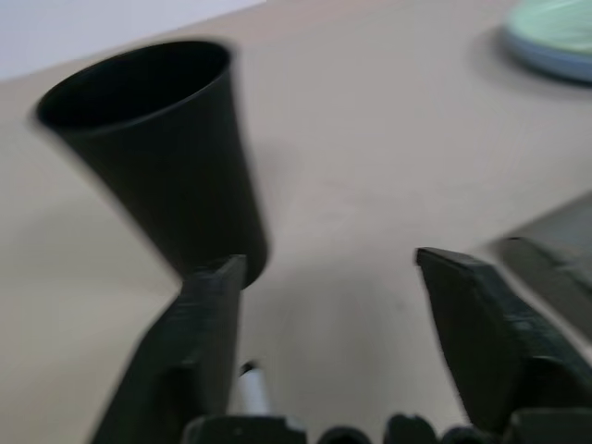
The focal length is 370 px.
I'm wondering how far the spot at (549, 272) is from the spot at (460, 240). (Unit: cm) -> 5.0 cm.
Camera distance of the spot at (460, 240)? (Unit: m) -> 0.208 m.
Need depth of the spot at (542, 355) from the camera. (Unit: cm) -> 6.1 cm.
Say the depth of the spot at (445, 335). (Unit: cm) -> 8.9 cm.
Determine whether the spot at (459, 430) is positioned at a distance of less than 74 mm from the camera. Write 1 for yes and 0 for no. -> 1
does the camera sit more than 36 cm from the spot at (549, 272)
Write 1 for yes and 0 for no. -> 0
